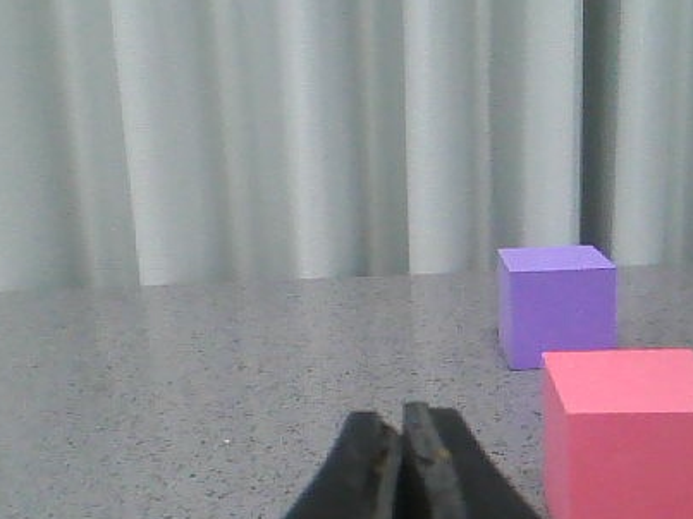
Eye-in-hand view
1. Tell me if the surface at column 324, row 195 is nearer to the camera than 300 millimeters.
No
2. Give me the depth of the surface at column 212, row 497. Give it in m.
0.367 meters
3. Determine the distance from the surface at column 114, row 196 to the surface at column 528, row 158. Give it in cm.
36.0 centimeters
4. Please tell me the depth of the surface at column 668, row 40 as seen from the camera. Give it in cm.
68.3 centimeters
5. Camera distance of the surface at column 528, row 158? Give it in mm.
713 millimeters
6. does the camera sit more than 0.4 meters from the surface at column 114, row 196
Yes
